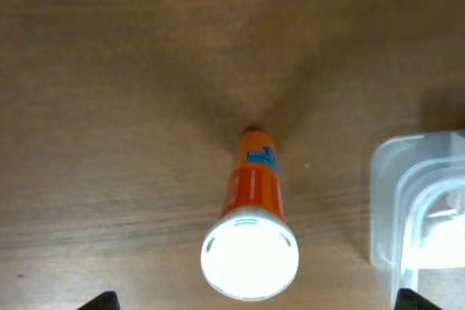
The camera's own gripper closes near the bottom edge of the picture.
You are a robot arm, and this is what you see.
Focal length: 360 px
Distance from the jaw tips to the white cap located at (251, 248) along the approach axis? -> Still 3.2 cm.
